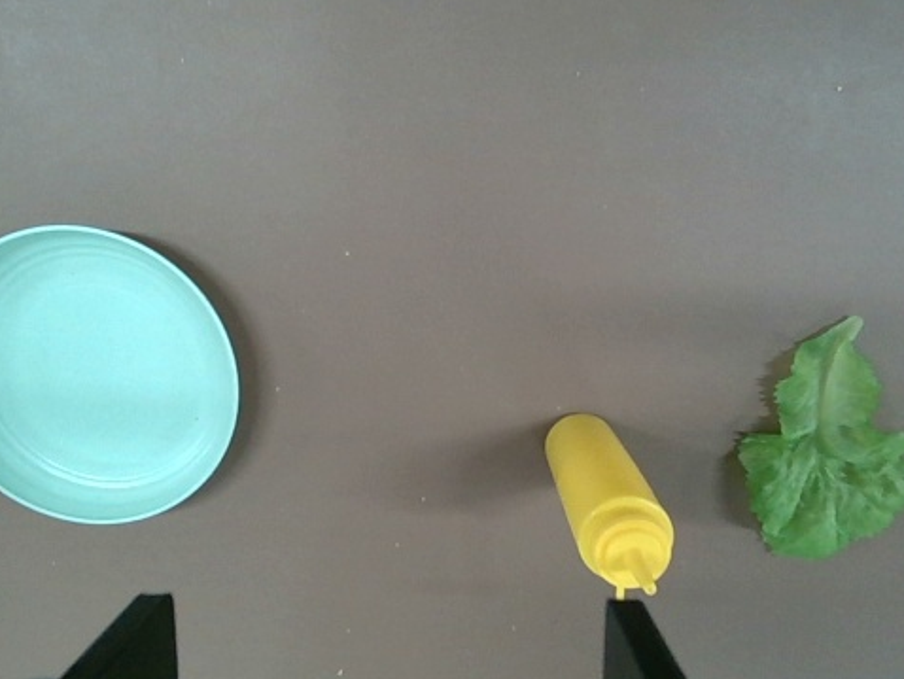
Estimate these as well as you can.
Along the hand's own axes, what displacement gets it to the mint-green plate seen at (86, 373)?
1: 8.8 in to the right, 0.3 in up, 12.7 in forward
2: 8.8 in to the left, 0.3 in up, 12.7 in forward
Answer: 2
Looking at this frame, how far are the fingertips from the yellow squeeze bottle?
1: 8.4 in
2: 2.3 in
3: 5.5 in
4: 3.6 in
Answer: 1
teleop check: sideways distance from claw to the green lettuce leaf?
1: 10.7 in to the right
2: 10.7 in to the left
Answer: 1
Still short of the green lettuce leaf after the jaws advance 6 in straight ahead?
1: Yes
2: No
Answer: 1
